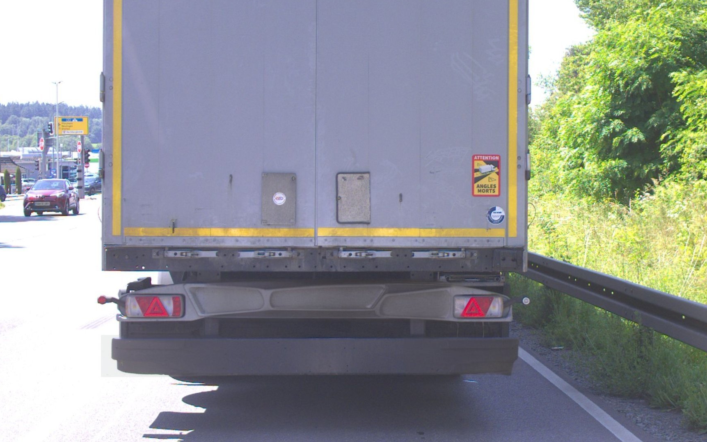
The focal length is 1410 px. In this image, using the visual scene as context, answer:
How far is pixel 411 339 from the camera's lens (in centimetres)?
950

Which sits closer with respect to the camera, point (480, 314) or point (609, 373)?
point (480, 314)

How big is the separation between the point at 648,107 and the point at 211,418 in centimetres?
2177

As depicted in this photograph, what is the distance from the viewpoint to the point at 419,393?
34.0 ft

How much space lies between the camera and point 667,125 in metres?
29.1

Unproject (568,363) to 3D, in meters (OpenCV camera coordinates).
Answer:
(1.90, 1.25, 12.42)

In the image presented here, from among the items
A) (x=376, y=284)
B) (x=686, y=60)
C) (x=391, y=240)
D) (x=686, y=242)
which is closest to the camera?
(x=391, y=240)

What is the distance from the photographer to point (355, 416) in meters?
9.32

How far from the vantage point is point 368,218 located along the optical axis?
8530mm

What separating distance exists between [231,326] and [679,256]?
1267 centimetres

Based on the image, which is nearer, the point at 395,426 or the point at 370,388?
the point at 395,426

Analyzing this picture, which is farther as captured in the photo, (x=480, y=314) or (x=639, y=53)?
(x=639, y=53)

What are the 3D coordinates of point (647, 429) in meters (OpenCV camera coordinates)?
(1.88, 1.33, 9.01)

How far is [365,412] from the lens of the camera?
368 inches

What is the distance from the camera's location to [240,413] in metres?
9.42

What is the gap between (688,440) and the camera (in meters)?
8.74

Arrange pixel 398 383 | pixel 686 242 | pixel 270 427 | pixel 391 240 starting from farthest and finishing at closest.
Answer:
pixel 686 242 → pixel 398 383 → pixel 270 427 → pixel 391 240

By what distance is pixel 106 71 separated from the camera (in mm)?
8250

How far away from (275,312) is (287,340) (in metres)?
0.96

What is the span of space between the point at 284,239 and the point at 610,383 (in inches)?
129

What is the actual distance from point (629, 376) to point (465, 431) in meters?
2.21

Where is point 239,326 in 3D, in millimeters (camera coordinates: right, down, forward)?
(-748, 692, 9274)

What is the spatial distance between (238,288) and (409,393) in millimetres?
1520
